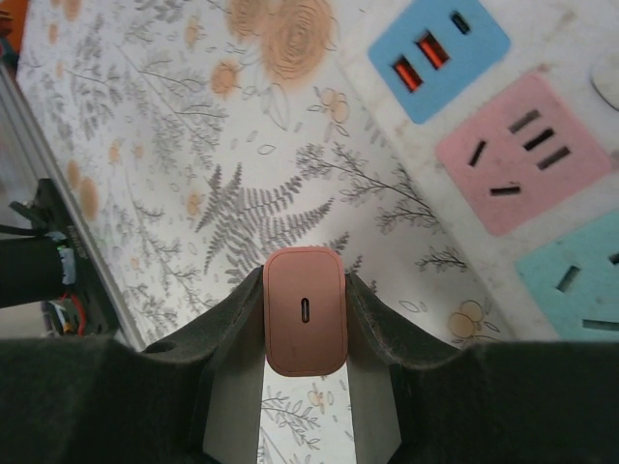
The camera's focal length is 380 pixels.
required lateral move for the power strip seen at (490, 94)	right
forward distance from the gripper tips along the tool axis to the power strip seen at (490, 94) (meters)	0.017
